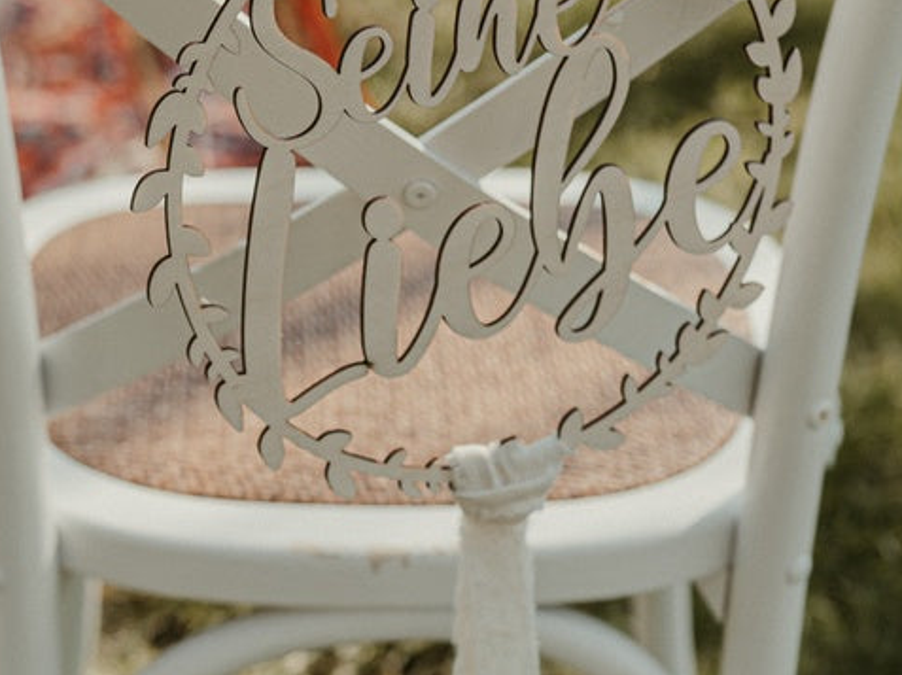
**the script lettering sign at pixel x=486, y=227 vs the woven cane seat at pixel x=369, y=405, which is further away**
The woven cane seat is further.

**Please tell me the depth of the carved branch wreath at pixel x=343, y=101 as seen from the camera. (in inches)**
Roughly 48.7 in from the viewpoint.

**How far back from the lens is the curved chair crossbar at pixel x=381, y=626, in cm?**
149.5 cm, roughly.

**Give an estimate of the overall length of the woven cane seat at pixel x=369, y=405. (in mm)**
Maybe 365 mm.

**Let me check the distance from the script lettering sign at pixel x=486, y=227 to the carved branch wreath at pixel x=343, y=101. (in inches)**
roughly 3.9 in

